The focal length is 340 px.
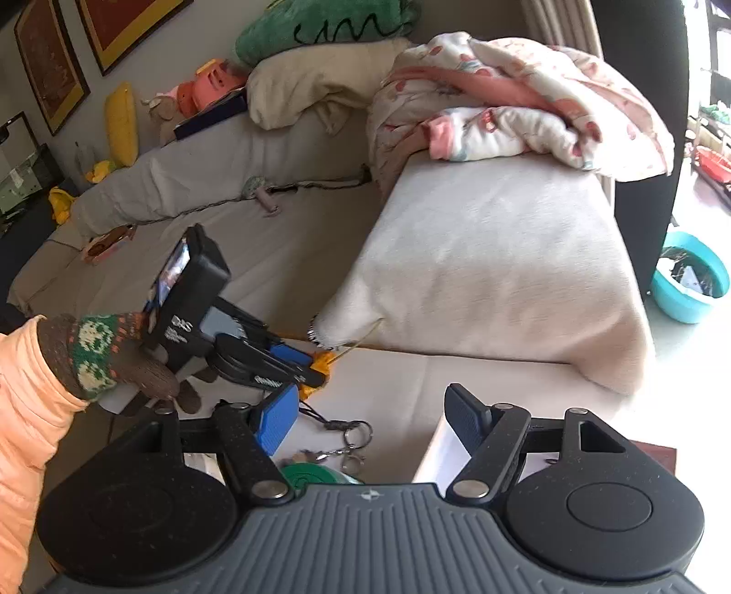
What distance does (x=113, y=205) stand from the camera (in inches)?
48.78

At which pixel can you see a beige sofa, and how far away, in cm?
[283,255], 67.2 cm

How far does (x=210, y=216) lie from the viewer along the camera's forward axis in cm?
96.3

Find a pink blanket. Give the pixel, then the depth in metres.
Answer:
(516,100), 0.306 metres

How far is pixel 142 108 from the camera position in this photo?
1.028 metres

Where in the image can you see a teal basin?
(689,278)

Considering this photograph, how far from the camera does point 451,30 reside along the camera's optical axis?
64.9cm

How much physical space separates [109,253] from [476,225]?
1442mm

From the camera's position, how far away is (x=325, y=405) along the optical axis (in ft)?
1.111

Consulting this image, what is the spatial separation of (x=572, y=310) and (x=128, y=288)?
1071 millimetres

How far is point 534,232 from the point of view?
0.248 metres

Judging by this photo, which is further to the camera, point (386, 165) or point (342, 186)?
point (342, 186)

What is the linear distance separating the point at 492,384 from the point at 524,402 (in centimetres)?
3.6

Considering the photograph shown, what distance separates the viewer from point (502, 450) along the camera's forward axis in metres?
0.069

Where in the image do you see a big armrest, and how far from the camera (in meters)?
(503, 255), 0.246 meters

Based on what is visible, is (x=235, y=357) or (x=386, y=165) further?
(x=386, y=165)

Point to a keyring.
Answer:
(346, 434)

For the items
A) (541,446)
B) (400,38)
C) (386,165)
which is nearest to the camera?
(541,446)

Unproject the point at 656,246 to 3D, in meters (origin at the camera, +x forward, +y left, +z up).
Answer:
(0.671, -0.778, 0.168)

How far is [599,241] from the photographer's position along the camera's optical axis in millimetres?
226

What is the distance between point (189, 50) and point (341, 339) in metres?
1.264

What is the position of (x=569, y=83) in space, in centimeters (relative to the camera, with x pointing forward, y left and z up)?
(26.2, -21.5, 24.2)
